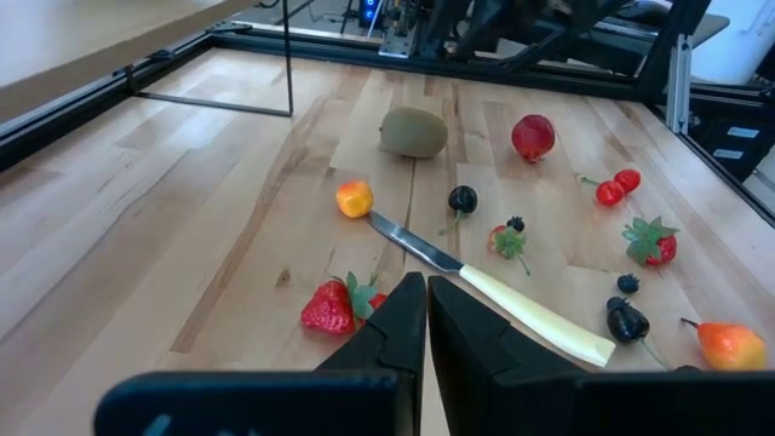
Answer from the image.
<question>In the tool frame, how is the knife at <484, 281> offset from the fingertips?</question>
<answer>right: 57 mm / down: 81 mm / forward: 154 mm</answer>
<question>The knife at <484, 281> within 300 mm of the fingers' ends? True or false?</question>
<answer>true</answer>
